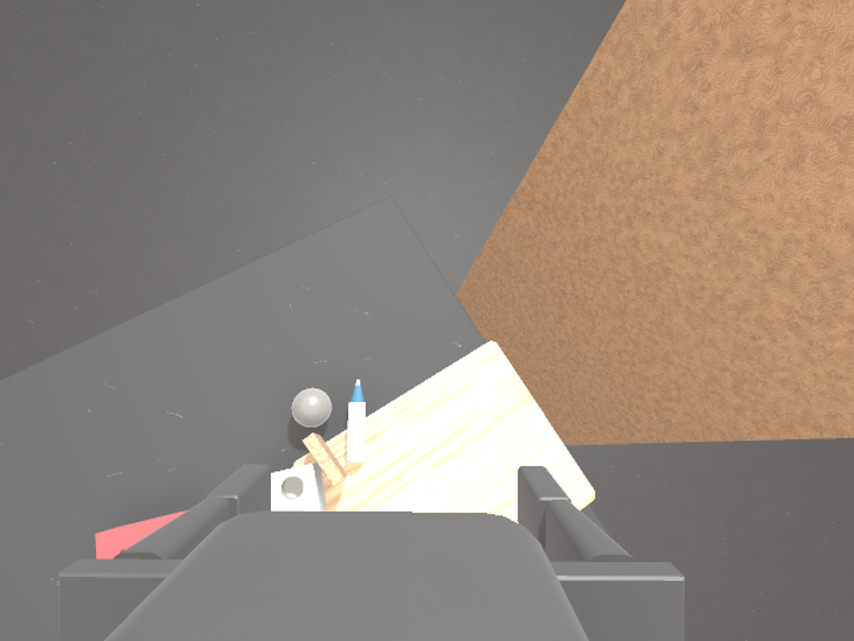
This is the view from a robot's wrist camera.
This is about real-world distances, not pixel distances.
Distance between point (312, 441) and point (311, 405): 49 mm
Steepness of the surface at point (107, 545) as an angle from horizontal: 0 degrees
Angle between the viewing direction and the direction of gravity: 18 degrees
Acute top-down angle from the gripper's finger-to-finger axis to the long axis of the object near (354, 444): 90 degrees
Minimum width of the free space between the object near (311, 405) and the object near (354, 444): 18 mm
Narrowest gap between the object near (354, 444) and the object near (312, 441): 7 mm
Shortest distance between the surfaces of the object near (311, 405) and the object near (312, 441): 9 mm
